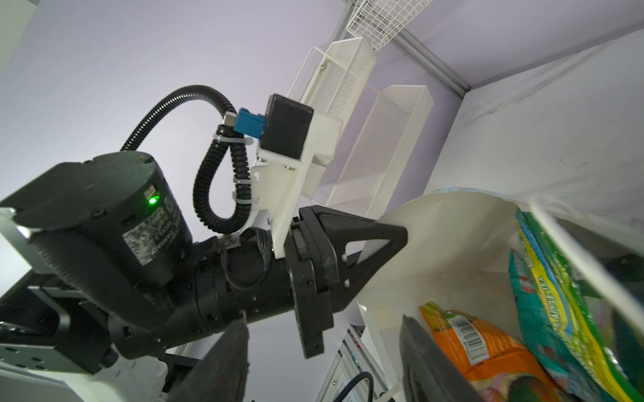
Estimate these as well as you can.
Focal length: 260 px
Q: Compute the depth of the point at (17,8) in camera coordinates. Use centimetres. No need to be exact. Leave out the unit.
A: 60
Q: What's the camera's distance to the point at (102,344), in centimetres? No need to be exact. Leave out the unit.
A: 17
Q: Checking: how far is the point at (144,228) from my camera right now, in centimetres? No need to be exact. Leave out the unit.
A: 12
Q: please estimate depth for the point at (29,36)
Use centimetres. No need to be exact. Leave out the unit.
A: 47
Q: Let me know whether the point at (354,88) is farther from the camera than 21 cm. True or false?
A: true
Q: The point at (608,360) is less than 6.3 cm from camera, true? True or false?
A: false
